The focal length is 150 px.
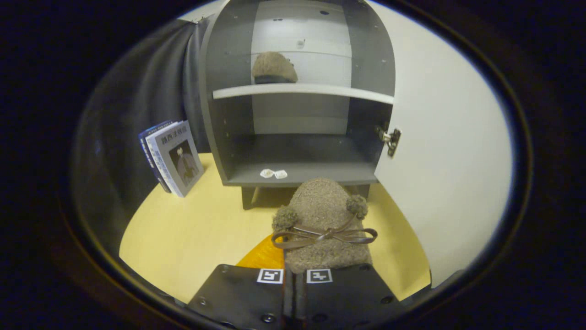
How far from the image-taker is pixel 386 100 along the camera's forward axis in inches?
8.21

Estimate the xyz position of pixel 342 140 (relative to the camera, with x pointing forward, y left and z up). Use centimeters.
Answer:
(48.4, -15.6, 11.7)

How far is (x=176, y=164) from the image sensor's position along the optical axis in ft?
1.201

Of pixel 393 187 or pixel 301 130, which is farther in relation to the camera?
pixel 301 130

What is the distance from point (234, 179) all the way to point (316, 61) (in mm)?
481

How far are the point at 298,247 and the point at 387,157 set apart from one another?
0.263m

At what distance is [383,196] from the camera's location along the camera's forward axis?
1.379ft

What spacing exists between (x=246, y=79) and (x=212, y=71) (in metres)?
0.225

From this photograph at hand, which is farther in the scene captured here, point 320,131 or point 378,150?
point 320,131

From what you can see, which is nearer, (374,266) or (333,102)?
(374,266)

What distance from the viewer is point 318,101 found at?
462 mm

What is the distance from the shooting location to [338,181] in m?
0.302

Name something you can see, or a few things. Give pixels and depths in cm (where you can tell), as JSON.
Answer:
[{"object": "grey shoe cabinet", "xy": [298, 172], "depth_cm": 32.9}, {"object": "fuzzy brown shoe", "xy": [321, 215]}, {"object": "yellow tabletop", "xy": [192, 233], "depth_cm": 29.4}]

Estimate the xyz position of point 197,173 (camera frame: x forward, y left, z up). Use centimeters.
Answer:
(49.1, 38.4, -1.3)

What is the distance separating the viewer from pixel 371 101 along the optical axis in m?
0.309

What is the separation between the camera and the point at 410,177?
0.197 metres

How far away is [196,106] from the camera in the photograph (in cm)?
61.8

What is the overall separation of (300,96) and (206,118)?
35.3 centimetres
